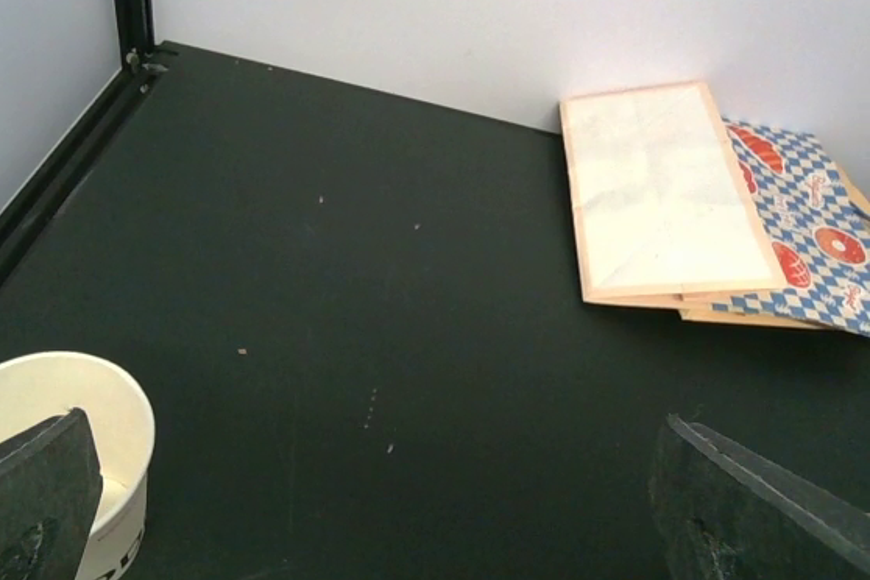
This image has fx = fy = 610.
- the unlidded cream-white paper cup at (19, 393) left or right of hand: left
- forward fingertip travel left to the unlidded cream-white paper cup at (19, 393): 13.8 centimetres
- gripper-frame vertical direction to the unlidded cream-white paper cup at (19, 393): down
